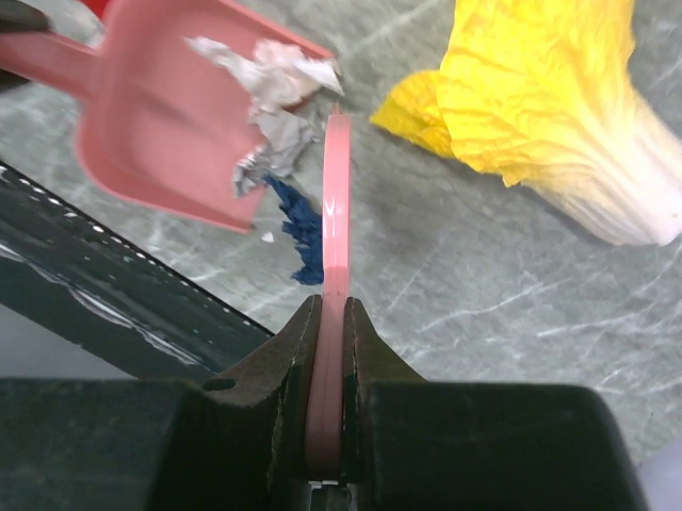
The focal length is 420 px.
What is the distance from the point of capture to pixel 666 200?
0.786ft

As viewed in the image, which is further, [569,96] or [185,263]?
[185,263]

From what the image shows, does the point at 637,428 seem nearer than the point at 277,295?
No

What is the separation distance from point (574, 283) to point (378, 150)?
19.5 centimetres

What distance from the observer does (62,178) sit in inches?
12.67

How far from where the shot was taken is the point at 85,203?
0.33m

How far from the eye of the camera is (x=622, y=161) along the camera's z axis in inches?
8.97

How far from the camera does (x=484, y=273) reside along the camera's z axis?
340 millimetres

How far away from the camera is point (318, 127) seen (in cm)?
30.2

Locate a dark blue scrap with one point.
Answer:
[298,229]

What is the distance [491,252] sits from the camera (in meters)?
0.33

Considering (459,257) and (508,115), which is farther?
(459,257)

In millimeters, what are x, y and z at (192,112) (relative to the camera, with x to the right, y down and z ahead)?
(-107, -96, 285)

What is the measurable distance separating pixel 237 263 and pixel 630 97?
28.6 cm

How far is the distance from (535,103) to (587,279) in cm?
19.4

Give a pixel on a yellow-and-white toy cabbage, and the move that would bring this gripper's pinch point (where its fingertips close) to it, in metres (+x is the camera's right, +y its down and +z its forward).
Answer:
(554, 106), offset (0.108, -0.092, 0.058)

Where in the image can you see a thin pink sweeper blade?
[337, 202]

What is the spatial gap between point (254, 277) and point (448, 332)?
0.565 ft

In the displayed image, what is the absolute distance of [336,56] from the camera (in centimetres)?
28.4

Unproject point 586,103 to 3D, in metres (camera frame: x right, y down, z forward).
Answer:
(0.120, -0.075, 0.209)
